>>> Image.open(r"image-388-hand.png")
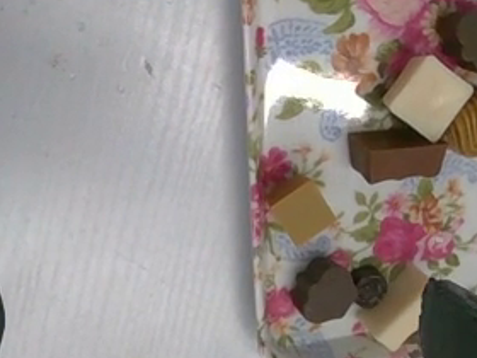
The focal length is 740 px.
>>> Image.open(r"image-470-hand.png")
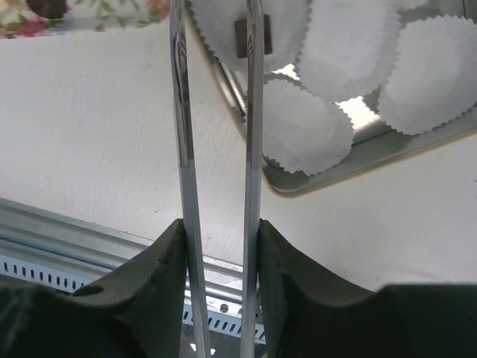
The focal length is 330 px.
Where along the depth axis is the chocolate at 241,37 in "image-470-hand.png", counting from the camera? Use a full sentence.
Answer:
The chocolate at 241,37 in "image-470-hand.png" is at a depth of 0.251 metres.
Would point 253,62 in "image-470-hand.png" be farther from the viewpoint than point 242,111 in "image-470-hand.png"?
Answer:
No
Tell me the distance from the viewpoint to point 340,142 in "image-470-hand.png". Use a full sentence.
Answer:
The depth at point 340,142 in "image-470-hand.png" is 0.290 metres.
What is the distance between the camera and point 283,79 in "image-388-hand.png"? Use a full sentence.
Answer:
Point 283,79 in "image-388-hand.png" lies at roughly 0.298 metres from the camera.
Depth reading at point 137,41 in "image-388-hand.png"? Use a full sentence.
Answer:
The distance from the camera to point 137,41 in "image-388-hand.png" is 0.279 metres.
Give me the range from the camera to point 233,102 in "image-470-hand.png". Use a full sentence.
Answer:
Along the camera's viewing axis, point 233,102 in "image-470-hand.png" is 0.283 metres out.
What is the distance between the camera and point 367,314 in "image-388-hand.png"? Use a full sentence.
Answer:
In camera coordinates, point 367,314 in "image-388-hand.png" has a depth of 0.335 metres.
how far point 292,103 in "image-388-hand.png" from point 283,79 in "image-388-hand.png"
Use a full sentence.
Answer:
The distance of point 292,103 in "image-388-hand.png" from point 283,79 in "image-388-hand.png" is about 0.011 metres.
